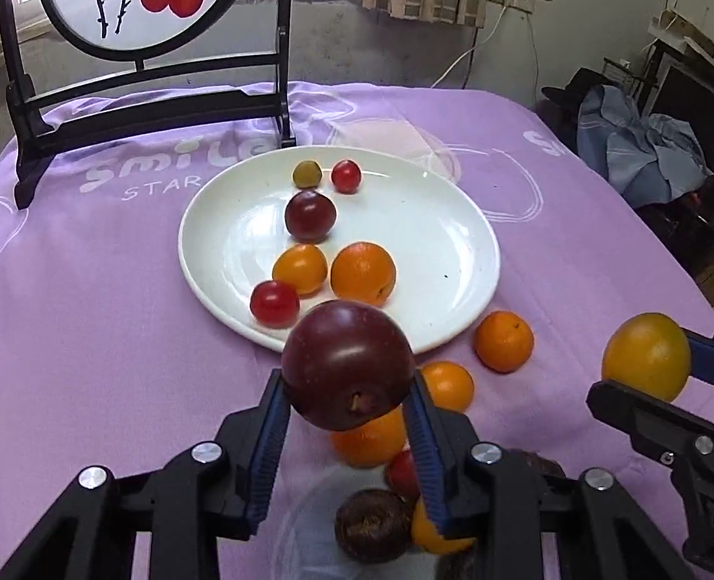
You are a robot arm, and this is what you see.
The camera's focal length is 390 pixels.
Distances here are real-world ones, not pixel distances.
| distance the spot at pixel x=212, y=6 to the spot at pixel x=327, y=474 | 418 millimetres |
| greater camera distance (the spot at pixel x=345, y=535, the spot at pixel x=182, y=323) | the spot at pixel x=182, y=323 |
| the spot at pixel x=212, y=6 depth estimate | 288 millimetres |
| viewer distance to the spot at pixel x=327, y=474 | 201 millimetres |
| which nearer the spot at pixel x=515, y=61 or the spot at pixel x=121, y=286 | the spot at pixel x=121, y=286 |
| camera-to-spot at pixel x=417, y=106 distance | 524 millimetres |
